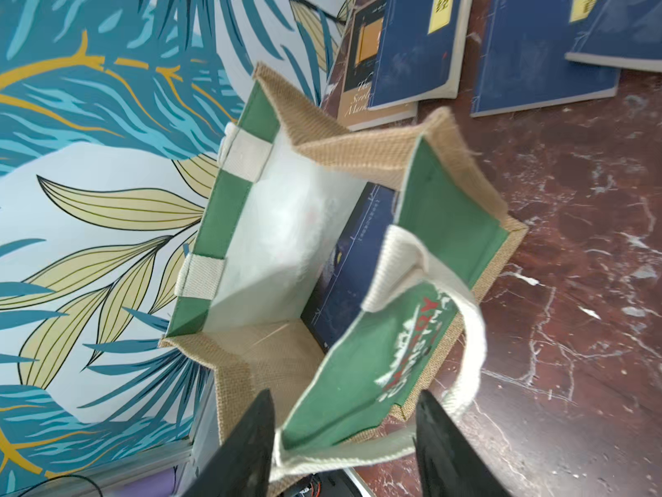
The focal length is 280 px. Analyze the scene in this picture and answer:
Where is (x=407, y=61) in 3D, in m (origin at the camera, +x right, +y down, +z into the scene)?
(0.108, -0.245, 0.384)

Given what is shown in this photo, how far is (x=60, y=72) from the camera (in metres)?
0.35

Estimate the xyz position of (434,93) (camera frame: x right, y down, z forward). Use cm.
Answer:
(13.4, -18.7, 35.2)

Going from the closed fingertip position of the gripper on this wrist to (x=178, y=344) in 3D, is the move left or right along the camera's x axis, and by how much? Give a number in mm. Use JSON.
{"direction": "left", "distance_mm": 136}

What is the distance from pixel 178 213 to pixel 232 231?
0.928 ft

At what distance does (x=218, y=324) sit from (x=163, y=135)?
0.32 metres

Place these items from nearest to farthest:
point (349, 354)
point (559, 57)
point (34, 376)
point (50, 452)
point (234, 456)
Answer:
1. point (234, 456)
2. point (349, 354)
3. point (559, 57)
4. point (34, 376)
5. point (50, 452)

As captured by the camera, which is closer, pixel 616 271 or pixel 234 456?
pixel 234 456

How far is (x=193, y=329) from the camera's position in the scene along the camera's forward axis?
278mm

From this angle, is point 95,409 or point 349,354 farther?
point 95,409

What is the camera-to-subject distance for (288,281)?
1.115ft

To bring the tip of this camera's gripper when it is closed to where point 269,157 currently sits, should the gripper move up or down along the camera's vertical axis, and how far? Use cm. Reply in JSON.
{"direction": "up", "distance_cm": 12.6}

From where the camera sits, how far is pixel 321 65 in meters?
0.59

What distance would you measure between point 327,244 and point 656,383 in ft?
1.04

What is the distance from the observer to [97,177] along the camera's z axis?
0.41 meters

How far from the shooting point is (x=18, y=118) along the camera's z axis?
0.34m

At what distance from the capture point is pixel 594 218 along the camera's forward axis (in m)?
0.25

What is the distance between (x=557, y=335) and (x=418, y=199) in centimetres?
22.9

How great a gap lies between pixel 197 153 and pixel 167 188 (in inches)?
2.92

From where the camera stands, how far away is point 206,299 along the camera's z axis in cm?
27.7

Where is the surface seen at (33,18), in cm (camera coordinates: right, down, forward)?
(-33.9, -24.5, 32.7)

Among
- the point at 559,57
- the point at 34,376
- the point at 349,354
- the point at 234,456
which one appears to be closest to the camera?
the point at 234,456

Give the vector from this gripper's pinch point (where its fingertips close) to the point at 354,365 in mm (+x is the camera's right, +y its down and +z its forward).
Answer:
(9, 12, 63)

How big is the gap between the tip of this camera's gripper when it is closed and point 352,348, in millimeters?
53

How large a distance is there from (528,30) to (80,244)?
2.100 ft

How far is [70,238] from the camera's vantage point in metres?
0.41

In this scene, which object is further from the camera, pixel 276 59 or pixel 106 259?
pixel 276 59
